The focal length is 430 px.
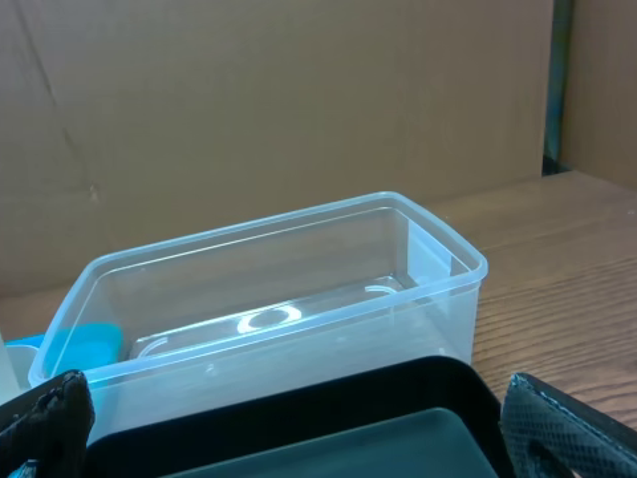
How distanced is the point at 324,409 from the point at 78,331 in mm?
206

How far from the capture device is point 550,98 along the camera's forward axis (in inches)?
25.87

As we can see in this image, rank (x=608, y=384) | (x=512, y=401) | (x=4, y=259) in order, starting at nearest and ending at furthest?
(x=512, y=401)
(x=608, y=384)
(x=4, y=259)

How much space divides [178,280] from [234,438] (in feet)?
0.616

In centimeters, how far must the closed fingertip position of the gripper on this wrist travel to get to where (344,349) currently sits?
20.9

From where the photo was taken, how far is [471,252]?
12.48 inches

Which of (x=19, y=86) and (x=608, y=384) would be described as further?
(x=19, y=86)

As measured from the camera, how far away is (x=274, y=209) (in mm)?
619

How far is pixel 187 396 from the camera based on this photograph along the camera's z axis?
0.932 ft

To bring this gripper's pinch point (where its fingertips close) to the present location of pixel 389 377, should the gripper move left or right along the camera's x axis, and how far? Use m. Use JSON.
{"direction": "right", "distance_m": 0.054}

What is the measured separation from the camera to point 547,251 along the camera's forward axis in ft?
1.623

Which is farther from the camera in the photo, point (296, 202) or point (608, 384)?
point (296, 202)

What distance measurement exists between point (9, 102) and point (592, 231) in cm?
70.7

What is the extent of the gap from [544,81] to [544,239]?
0.258m

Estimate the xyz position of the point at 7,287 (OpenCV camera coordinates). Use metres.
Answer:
(-0.442, 0.069, 0.583)

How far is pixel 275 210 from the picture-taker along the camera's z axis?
0.620 meters

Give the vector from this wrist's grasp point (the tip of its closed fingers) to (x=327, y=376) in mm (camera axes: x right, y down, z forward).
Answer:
(11, 63, 210)

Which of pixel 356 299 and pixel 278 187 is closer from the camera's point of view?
pixel 356 299

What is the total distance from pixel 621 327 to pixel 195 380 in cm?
34.5

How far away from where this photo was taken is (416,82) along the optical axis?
588mm

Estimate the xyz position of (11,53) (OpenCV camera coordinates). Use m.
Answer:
(-0.352, -0.212, 0.468)

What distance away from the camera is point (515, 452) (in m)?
0.092

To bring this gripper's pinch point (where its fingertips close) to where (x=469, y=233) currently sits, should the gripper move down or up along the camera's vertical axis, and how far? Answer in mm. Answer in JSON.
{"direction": "up", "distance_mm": 42}

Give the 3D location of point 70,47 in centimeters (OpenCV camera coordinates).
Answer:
(-28.8, -22.3, 47.9)

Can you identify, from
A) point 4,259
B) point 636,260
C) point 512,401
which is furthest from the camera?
point 4,259

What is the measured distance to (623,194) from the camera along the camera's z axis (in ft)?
1.957

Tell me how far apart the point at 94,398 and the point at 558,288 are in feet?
1.356
